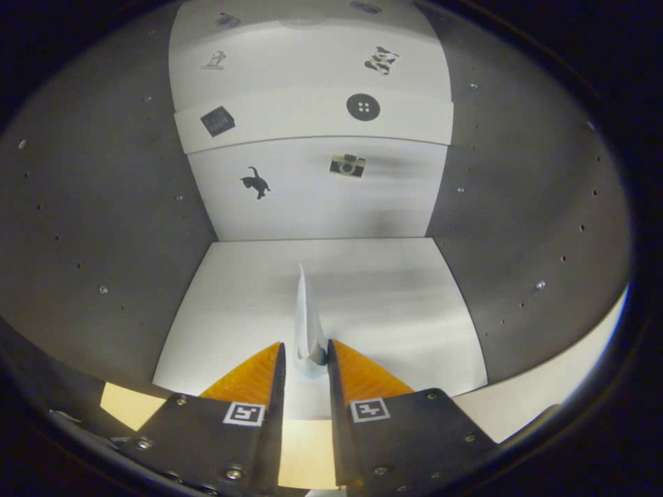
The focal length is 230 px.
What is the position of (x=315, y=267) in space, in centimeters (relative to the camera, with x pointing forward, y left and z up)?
(28.2, 1.9, -2.7)

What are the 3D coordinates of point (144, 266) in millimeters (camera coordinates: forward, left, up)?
(169, 185, -18)

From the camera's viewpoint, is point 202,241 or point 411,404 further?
point 202,241

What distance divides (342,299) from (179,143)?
30.9 cm

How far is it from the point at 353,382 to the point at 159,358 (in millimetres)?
215

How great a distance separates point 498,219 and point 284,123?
0.261 metres

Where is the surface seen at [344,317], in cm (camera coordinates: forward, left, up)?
(22.6, -1.5, -8.2)

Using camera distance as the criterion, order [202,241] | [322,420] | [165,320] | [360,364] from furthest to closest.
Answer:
[202,241] > [165,320] > [322,420] > [360,364]

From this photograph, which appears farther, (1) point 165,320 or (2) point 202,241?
(2) point 202,241

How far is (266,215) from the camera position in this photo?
32.0cm

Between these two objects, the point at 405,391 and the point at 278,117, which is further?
the point at 278,117

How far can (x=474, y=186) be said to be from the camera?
20.9 cm

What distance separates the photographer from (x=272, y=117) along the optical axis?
0.222 metres

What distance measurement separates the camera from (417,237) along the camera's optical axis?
0.354m

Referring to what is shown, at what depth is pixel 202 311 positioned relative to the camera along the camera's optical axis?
0.220m

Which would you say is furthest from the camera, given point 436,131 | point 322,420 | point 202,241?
point 202,241

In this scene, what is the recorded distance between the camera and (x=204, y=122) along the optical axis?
211 mm

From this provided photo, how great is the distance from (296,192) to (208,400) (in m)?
0.285

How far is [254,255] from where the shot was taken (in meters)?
0.299

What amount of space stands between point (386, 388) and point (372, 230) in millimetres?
283

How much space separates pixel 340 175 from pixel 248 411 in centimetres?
28.9

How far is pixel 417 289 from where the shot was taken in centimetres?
25.6

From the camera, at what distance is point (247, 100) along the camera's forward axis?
0.660 ft
